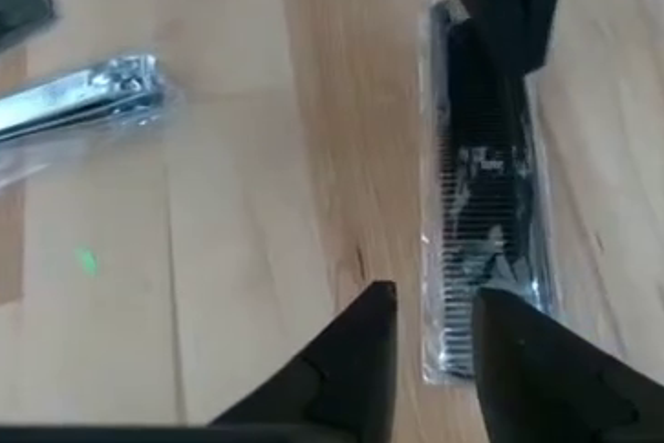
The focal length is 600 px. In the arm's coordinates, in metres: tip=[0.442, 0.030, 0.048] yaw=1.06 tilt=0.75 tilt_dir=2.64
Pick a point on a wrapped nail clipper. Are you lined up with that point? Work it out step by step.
Wrapped nail clipper: at (33, 110)
Where the gripper would land, going straight down: (420, 355)
Error right in the image ≈ -0.118 m
Error up in the image ≈ 0.072 m
Image right, in the arm's axes = (cos(yaw), sin(yaw)) = (cos(1.06), sin(1.06)) = (0.489, 0.872)
Image up, in the arm's axes = (-sin(yaw), cos(yaw)) = (-0.872, 0.489)
Move = error right · image right + error up · image up = -0.118 · (0.489, 0.872) + 0.072 · (-0.872, 0.489) = (-0.120, -0.068) m
Goal = tip + move = (0.442, 0.030) + (-0.120, -0.068) = (0.322, -0.038) m
Distance to move = √((-0.120)² + (-0.068)²) = 0.138 m
Lined up (within 0.02 m)? 0.138 ≥ 0.02, so no
